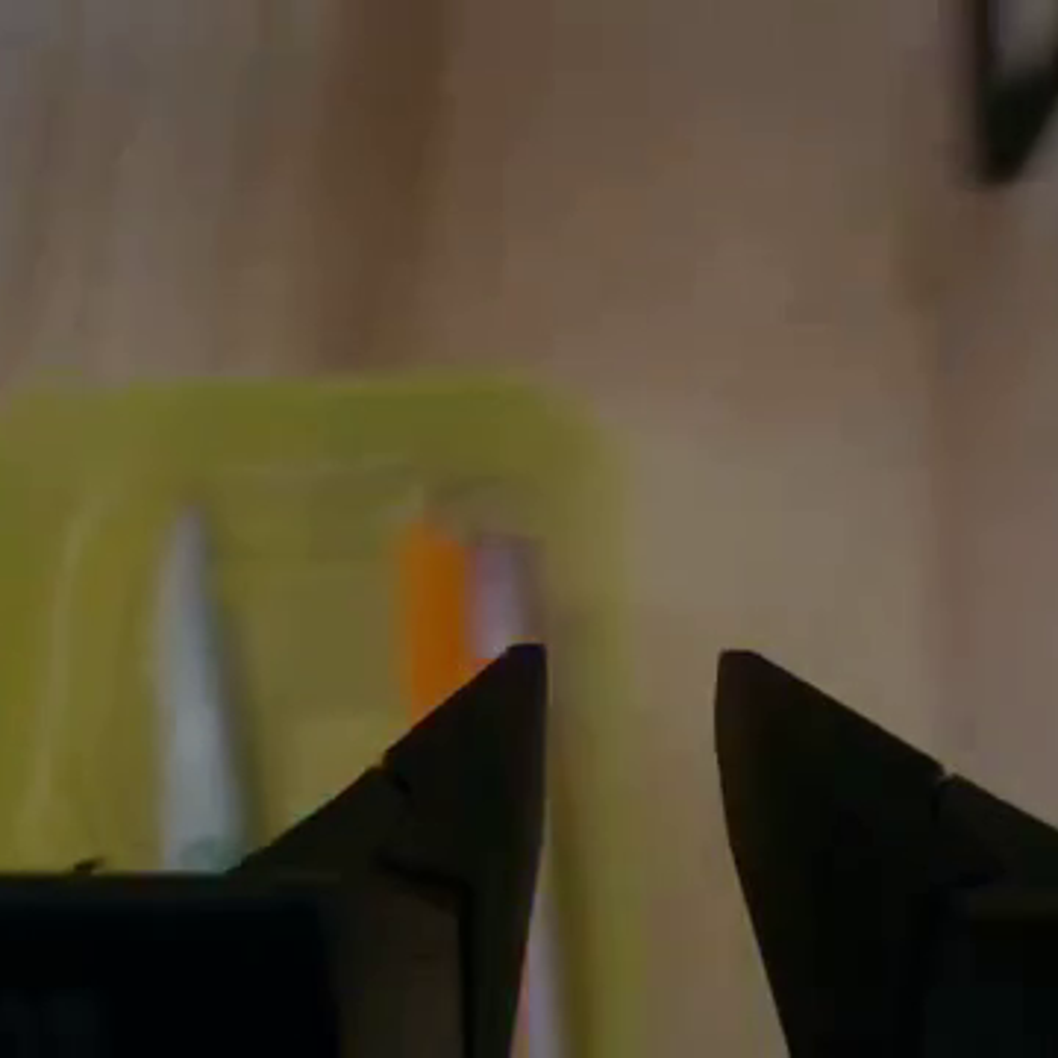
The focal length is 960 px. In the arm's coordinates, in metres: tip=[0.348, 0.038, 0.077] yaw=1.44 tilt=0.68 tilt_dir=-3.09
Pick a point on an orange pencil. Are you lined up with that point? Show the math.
Orange pencil: pixel (430, 612)
Going straight down, the gripper lands at: (672, 762)
Error right in the picture ≈ -0.045 m
Error up in the picture ≈ 0.028 m
Picture right, in the arm's axes = (cos(yaw), sin(yaw)) = (cos(1.44), sin(1.44)) = (0.130, 0.991)
Picture up, in the arm's axes = (-sin(yaw), cos(yaw)) = (-0.991, 0.130)
Move = error right × picture right + error up × picture up = -0.045 × (0.130, 0.991) + 0.028 × (-0.991, 0.130) = (-0.034, -0.041) m
New position = tip + move = (0.348, 0.038) + (-0.034, -0.041) = (0.314, -0.003) m
Distance to move = √((-0.034)² + (-0.041)²) = 0.053 m
Lined up (within 0.02 m)? 0.053 ≥ 0.02, so no
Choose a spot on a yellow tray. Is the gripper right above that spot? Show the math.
Yellow tray: pixel (289, 615)
Going straight down, the gripper lands at: (672, 762)
Error right in the picture ≈ -0.075 m
Error up in the picture ≈ 0.029 m
Picture right, in the arm's axes = (cos(yaw), sin(yaw)) = (cos(1.44), sin(1.44)) = (0.130, 0.991)
Picture up, in the arm's axes = (-sin(yaw), cos(yaw)) = (-0.991, 0.130)
Move = error right × picture right + error up × picture up = -0.075 × (0.130, 0.991) + 0.029 × (-0.991, 0.130) = (-0.038, -0.071) m
New position = tip + move = (0.348, 0.038) + (-0.038, -0.071) = (0.310, -0.033) m
Distance to move = √((-0.038)² + (-0.071)²) = 0.081 m
Lined up (within 0.02 m)? 0.081 ≥ 0.02, so no
